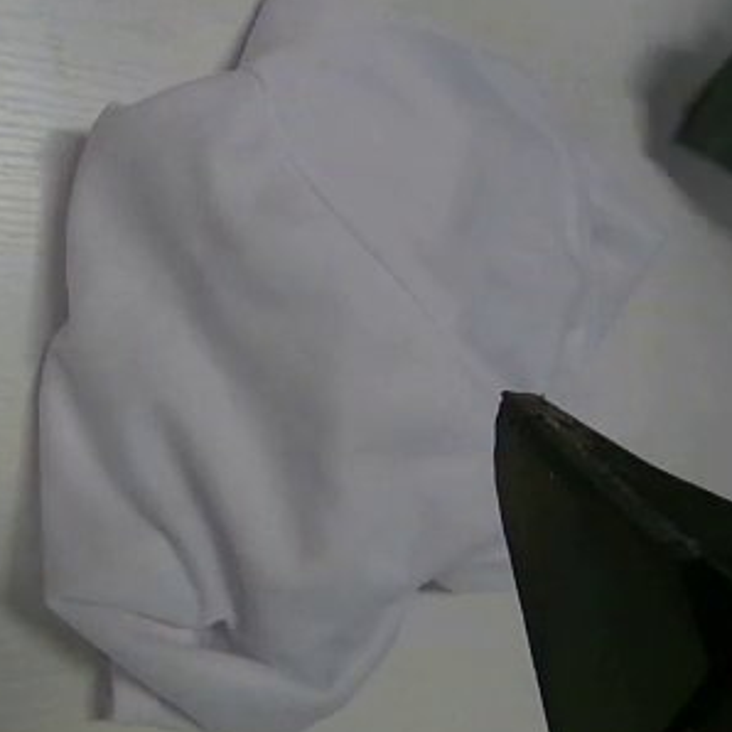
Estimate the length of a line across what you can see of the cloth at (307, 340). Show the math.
True span ≈ 24.7 cm
Edges: (146, 720), (437, 35)
Span in pixels = √((437 - 146)² + (720 - 35)²) = 744 px
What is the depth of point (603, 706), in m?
0.102
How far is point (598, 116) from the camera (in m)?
0.447
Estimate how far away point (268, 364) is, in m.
0.276
